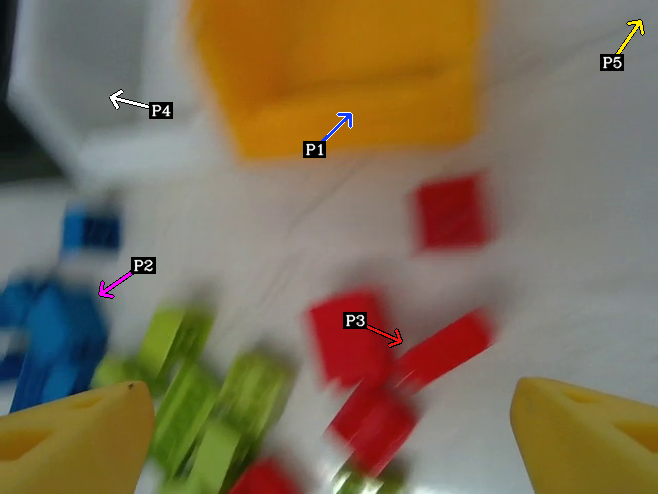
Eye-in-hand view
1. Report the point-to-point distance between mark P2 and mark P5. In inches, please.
13.9
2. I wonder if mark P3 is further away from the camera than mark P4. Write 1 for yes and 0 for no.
0
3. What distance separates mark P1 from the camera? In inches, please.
7.3
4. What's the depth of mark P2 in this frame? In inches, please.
11.6
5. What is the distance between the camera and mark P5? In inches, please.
7.1
